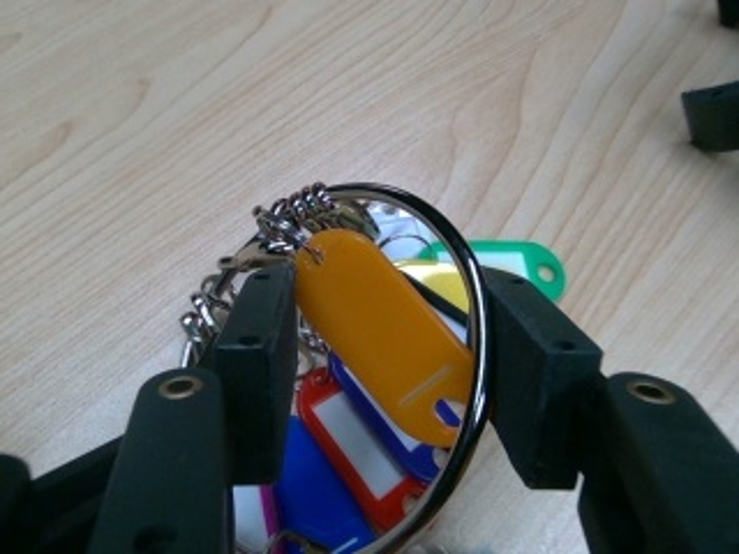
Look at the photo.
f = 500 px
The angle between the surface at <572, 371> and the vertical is 48 degrees.
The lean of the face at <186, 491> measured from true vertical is 47 degrees.
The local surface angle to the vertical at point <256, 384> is 51 degrees.
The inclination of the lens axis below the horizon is 62 degrees.
